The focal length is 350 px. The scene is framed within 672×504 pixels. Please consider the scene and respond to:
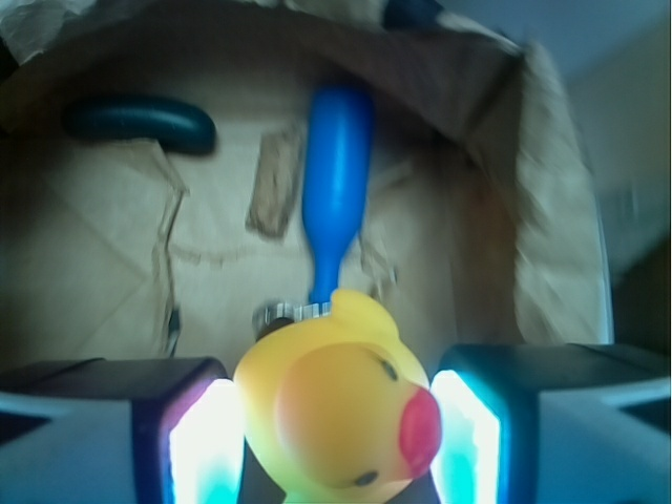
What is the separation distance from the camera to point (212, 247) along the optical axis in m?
0.185

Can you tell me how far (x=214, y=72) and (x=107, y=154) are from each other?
7.1 centimetres

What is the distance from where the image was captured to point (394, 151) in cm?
20.3

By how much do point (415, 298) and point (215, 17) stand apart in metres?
0.171

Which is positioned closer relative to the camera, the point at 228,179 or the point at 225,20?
the point at 225,20

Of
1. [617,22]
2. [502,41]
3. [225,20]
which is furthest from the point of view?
[617,22]

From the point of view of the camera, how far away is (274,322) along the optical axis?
0.609ft

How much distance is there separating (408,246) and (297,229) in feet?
0.216

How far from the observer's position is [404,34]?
0.117 metres

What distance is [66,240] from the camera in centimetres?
17.2

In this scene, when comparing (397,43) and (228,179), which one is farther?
(228,179)

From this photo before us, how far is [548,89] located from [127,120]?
0.175 m

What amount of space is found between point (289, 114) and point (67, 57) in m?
0.108

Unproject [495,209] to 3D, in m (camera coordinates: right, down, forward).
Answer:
(0.094, -0.025, 0.183)

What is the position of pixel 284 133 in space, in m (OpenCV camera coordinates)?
(-0.019, -0.067, 0.189)

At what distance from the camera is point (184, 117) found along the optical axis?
0.168 meters

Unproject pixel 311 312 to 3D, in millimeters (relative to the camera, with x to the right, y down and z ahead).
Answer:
(-4, 30, 190)

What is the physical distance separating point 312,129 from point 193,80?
2.62 inches

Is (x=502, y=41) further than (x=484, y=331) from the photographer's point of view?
No

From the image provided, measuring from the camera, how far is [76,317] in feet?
0.560

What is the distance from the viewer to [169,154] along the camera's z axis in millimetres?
184

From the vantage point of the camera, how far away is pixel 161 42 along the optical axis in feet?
0.491

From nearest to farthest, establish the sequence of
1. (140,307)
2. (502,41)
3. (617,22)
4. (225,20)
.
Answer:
(502,41), (225,20), (140,307), (617,22)
